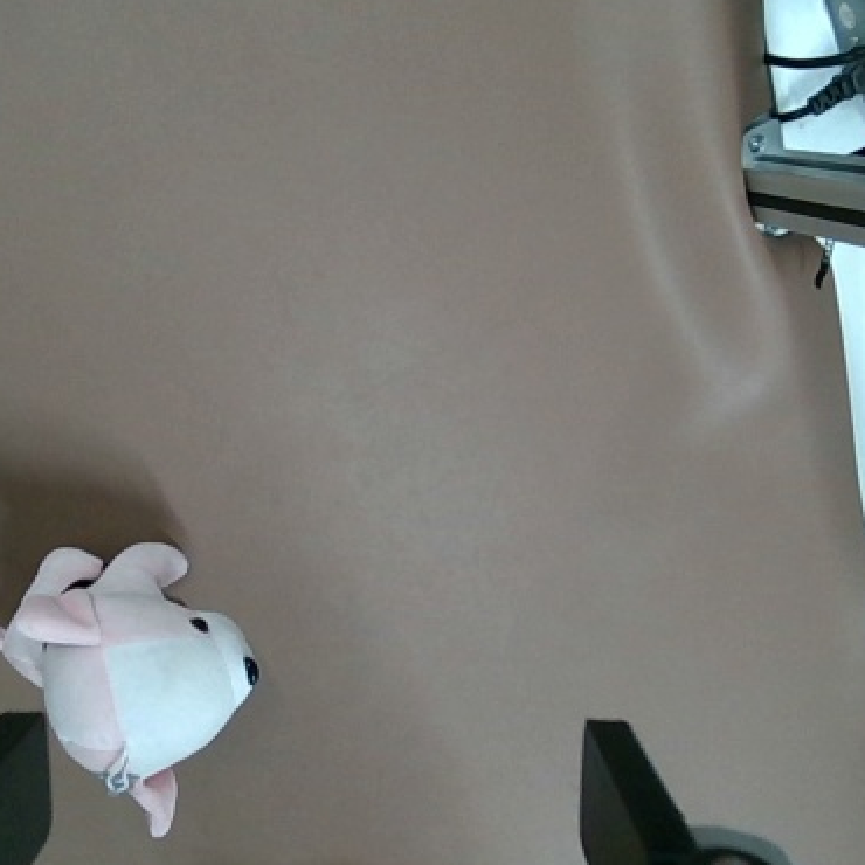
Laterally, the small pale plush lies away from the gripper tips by 105 mm left.
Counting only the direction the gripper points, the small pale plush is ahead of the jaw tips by 277 mm.
